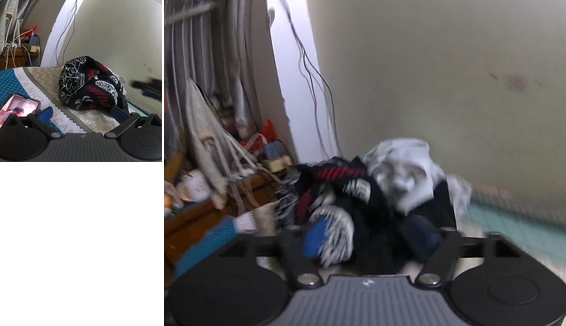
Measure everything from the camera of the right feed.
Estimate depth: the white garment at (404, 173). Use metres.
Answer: Somewhere near 0.363 m.
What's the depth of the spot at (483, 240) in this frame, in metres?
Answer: 0.078 m from the camera.
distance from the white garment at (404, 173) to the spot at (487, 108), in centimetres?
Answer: ~22.0 cm
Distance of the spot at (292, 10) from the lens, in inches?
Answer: Somewhere near 21.6 in.
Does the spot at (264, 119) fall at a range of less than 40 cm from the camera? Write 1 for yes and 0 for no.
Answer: 0
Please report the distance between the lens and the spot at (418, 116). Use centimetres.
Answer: Depth: 49.9 cm.
